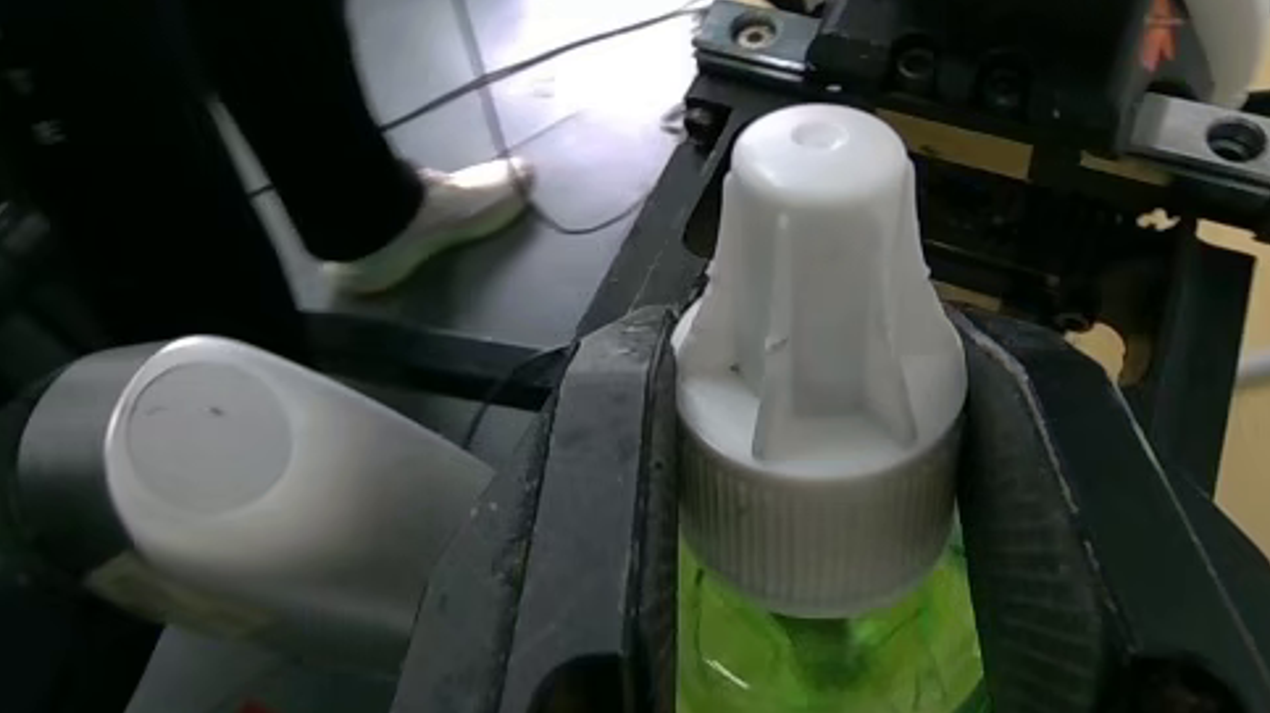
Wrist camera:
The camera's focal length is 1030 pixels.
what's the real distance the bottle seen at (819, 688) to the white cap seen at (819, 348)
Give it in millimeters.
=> Close to 45mm.
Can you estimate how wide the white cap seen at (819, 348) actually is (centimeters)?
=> Close to 2.4cm.
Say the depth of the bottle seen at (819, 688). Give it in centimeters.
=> Somewhere near 10.5cm.
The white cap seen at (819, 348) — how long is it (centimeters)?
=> 4.4cm end to end.
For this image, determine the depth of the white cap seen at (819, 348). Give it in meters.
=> 0.081m, roughly.
